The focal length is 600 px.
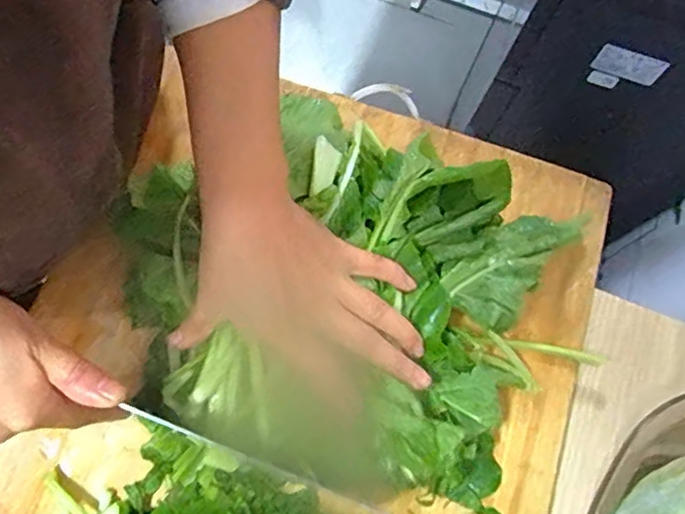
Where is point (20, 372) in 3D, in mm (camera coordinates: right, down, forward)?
(-155, 55, 287)

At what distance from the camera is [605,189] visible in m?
0.456

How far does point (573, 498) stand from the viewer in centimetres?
41.8

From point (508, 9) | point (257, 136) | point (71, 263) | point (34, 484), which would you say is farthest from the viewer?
point (508, 9)

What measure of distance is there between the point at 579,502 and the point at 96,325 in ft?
1.141

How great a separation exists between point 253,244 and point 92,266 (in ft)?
0.503

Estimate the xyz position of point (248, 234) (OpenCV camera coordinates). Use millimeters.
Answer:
(-51, -12, 325)

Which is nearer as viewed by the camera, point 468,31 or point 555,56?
point 555,56

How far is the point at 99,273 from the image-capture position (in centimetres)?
41.3

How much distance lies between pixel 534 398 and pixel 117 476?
0.907ft

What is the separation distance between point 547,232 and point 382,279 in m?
0.114

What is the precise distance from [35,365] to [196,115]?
0.482 ft

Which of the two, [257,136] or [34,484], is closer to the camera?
[257,136]

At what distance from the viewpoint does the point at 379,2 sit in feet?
4.494

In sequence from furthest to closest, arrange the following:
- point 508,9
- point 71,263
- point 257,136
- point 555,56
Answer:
point 508,9, point 555,56, point 71,263, point 257,136

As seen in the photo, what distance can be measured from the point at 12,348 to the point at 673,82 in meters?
0.666

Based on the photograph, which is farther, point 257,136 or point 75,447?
point 75,447

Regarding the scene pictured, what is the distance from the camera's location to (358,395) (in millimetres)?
349

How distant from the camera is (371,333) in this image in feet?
1.185

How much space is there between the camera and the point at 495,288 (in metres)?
0.372

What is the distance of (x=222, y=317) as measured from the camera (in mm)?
357

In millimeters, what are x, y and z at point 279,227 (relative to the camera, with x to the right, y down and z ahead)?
(-35, -16, 333)

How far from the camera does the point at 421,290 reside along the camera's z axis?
15.33 inches
